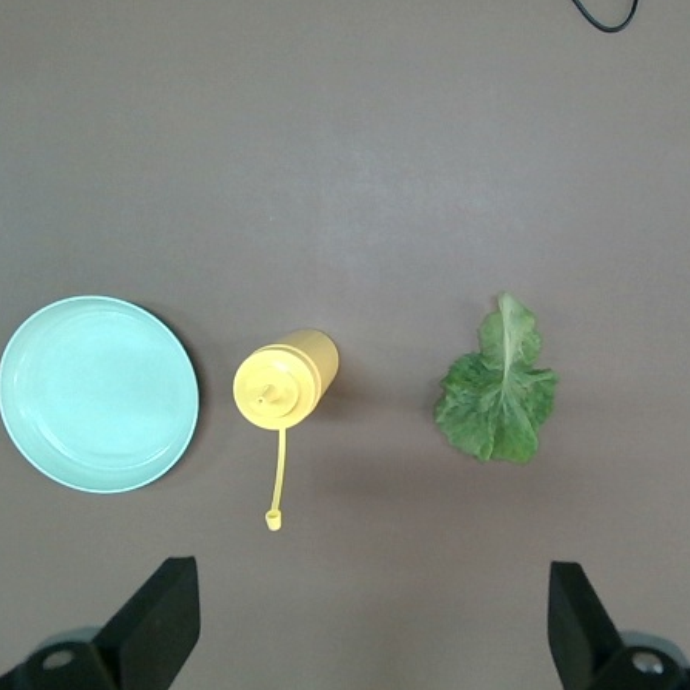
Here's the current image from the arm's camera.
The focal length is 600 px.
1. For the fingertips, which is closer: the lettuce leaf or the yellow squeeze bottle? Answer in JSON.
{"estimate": "yellow squeeze bottle"}
